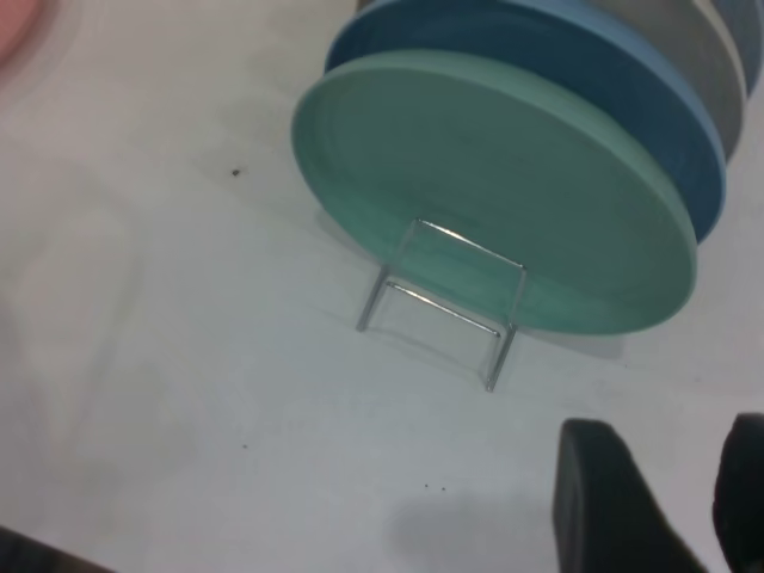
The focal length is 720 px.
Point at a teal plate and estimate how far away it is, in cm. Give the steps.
Position in the image: (462, 142)
Edges: (304, 97), (695, 276)
Size in pixels = √((695 - 304)² + (276 - 97)²) = 430 px
Real size ≈ 18.2 cm
Distance from the camera = focal length × real size / size in pixels = 720 × 18.2 / 430 = 30.5 cm
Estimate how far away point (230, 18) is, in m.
0.508
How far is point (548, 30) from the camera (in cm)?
27.5
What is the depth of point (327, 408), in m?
0.427
